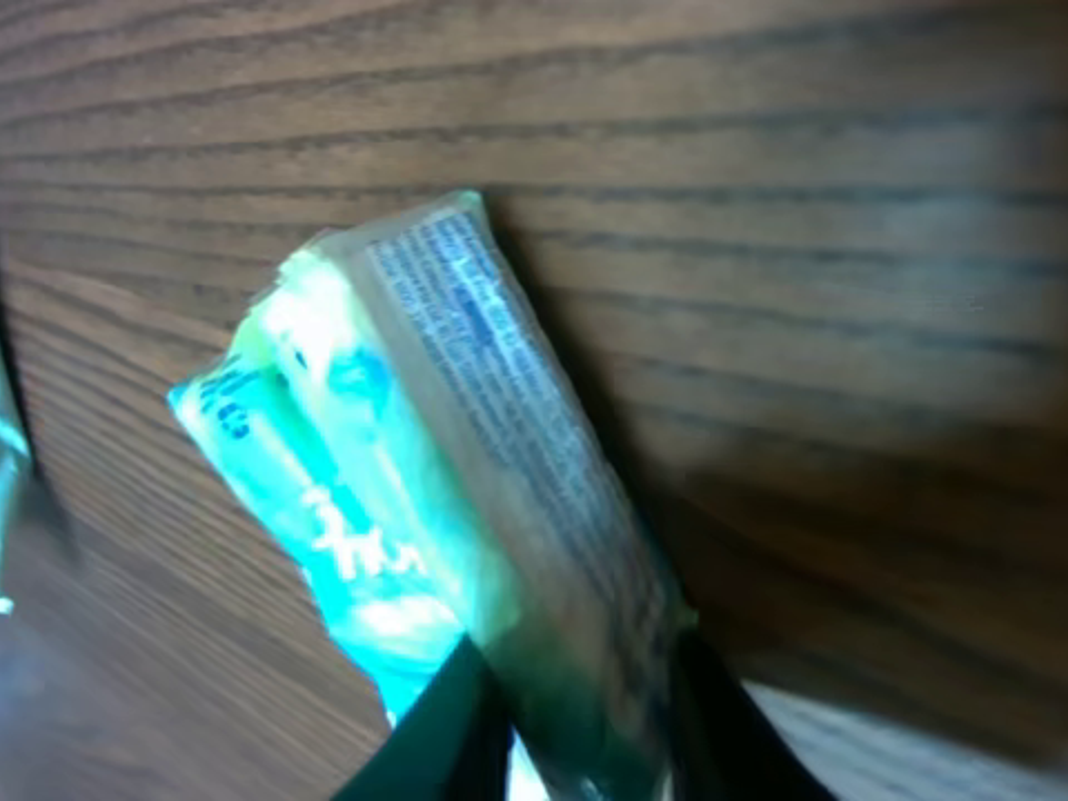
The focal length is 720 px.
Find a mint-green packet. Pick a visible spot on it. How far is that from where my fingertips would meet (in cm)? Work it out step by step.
Where the fingertips would meet: pixel (606, 662), depth ≈ 9.5 cm
Mint-green packet: pixel (383, 419), depth ≈ 7.4 cm
Ahead = object depth − fingertip depth = 7.4 − 9.5 = -2.1 cm
Right of the fingertips ≈ -2.3 cm
Down from the fingertips ≈ -3.3 cm
Distance = √(ahead² + right² + down²) = √((-2.1)² + (-2.3)² + (-3.3)²) = 4.5 cm
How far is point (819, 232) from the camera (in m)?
0.076
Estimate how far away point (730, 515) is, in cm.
9.2
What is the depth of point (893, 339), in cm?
7.6
